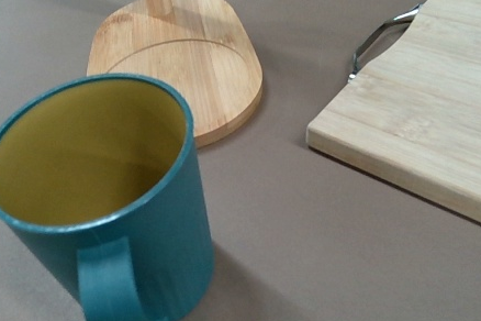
Looking at the image, the bamboo cutting board at [442, 117] is positioned relative to the cup in this vertical direction: up.
The horizontal direction the bamboo cutting board at [442, 117] must move in the image to reach the cup is left.
